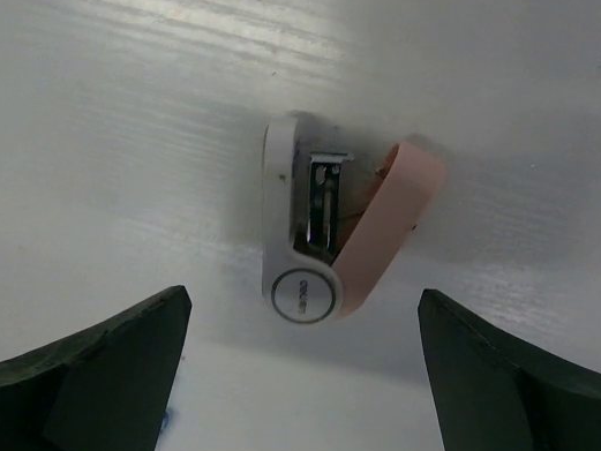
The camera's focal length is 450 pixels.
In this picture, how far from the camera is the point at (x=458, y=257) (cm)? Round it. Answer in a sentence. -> The image puts the point at (x=458, y=257) at a depth of 16 cm.
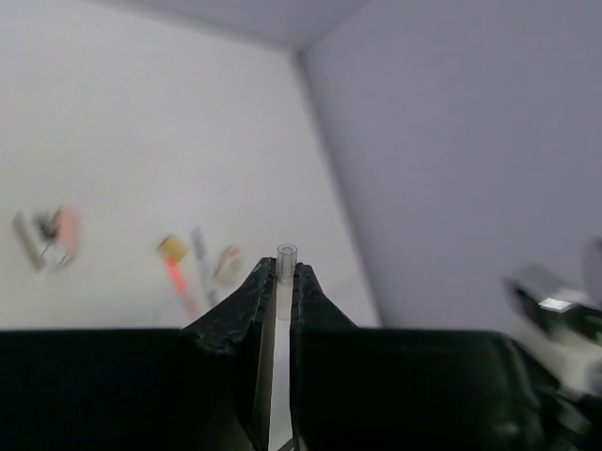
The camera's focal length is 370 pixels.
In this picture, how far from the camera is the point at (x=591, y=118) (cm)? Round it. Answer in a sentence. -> The image puts the point at (x=591, y=118) at a depth of 55 cm.
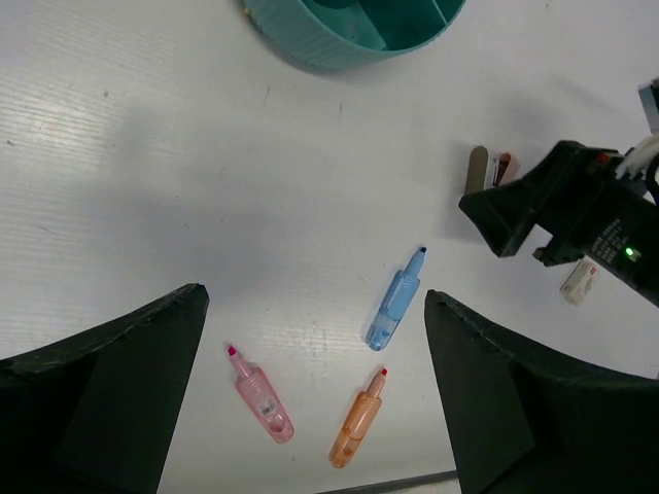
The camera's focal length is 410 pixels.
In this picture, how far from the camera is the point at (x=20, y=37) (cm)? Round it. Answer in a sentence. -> The image puts the point at (x=20, y=37) at a depth of 24 cm.
